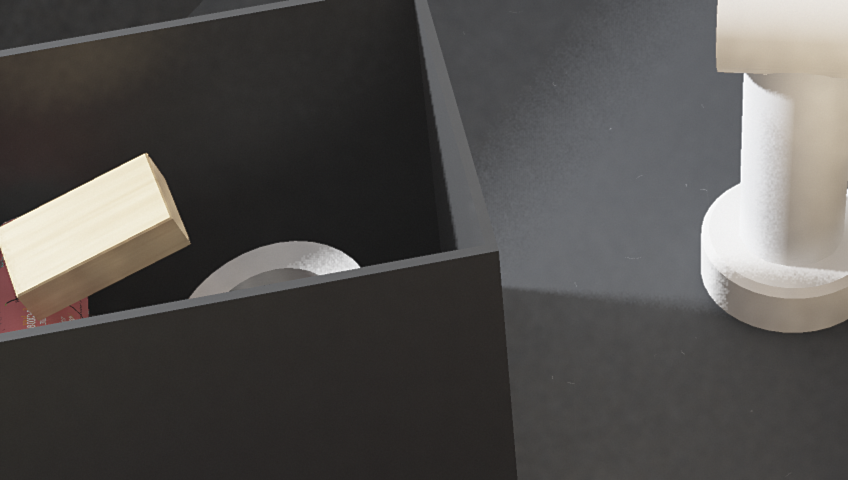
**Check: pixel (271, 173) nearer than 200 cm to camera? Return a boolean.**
true

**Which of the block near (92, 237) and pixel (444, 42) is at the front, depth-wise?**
The block near (92, 237) is closer to the camera.

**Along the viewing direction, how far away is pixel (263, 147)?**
I'd say 112.5 cm.

